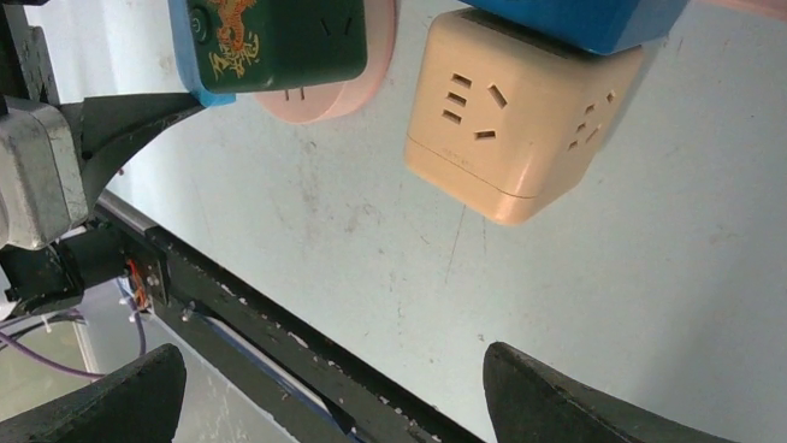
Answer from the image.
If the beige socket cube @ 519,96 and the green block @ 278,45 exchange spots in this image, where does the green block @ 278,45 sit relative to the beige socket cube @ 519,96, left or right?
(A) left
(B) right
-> B
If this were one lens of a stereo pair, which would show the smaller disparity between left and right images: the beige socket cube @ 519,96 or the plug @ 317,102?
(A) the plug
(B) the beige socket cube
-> A
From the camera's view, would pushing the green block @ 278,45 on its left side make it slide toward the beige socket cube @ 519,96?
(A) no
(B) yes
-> B
